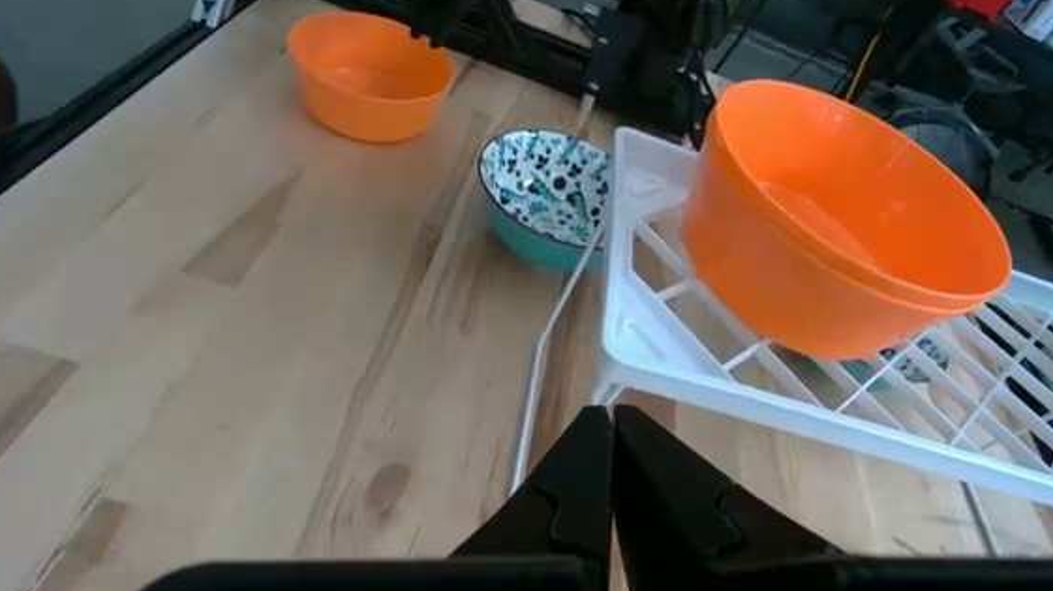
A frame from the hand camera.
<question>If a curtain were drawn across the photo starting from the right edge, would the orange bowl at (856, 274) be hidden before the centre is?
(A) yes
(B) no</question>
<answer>(A) yes</answer>
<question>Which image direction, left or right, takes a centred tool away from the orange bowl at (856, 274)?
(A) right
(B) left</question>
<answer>(B) left</answer>
